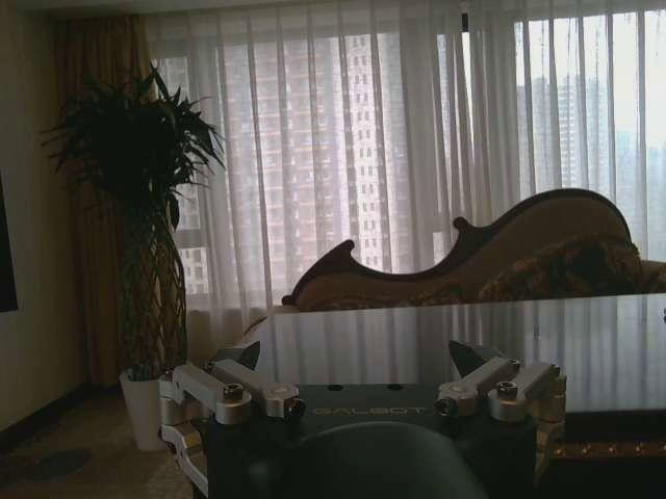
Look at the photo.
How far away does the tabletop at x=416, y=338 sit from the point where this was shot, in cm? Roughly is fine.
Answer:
About 55 cm
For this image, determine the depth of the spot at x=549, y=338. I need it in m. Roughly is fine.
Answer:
About 0.52 m
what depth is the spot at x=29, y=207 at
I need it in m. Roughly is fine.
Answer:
About 2.20 m
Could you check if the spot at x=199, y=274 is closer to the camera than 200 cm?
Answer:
No
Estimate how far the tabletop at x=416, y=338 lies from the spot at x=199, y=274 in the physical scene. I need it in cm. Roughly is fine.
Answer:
About 234 cm
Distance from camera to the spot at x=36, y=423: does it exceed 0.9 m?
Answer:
Yes
